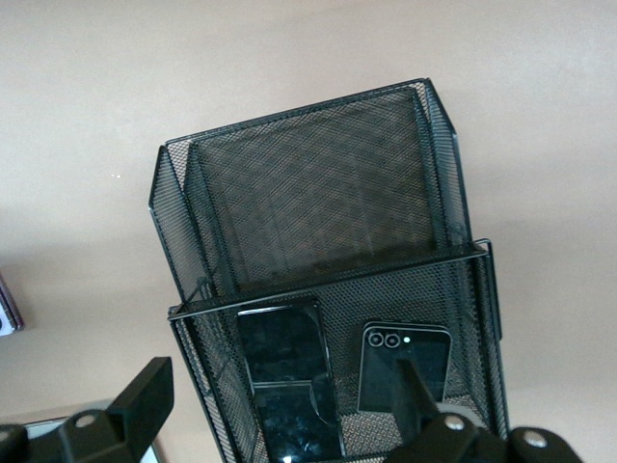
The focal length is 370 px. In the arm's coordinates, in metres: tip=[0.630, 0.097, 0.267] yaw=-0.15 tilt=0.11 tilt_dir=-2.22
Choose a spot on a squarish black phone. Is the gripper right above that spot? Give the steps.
Squarish black phone: pixel (379, 374)
Where the gripper would land: (312, 234)
Offset right in the image ≈ 0.061 m
Offset up in the image ≈ -0.090 m
Image right, in the arm's axes = (cos(yaw), sin(yaw)) = (cos(-0.15), sin(-0.15)) = (0.989, -0.149)
Image up, in the arm's axes = (-sin(yaw), cos(yaw)) = (0.149, 0.989)
Move = offset right · image right + offset up · image up = 0.061 · (0.989, -0.149) + (-0.090) · (0.149, 0.989) = (0.047, -0.098) m
New position = tip + move = (0.630, 0.097) + (0.047, -0.098) = (0.677, -0.001) m
Distance to move = √(0.047² + (-0.098)²) = 0.109 m
Lined up (within 0.02 m)? 0.109 ≥ 0.02, so no
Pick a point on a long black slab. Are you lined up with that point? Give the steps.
Long black slab: pixel (290, 387)
Where the gripper would land: (312, 234)
Offset right in the image ≈ -0.014 m
Offset up in the image ≈ -0.106 m
Image right, in the arm's axes = (cos(yaw), sin(yaw)) = (cos(-0.15), sin(-0.15)) = (0.989, -0.149)
Image up, in the arm's axes = (-sin(yaw), cos(yaw)) = (0.149, 0.989)
Move = offset right · image right + offset up · image up = -0.014 · (0.989, -0.149) + (-0.106) · (0.149, 0.989) = (-0.030, -0.103) m
New position = tip + move = (0.630, 0.097) + (-0.030, -0.103) = (0.600, -0.006) m
Distance to move = √((-0.030)² + (-0.103)²) = 0.107 m
Lined up (within 0.02 m)? 0.107 ≥ 0.02, so no
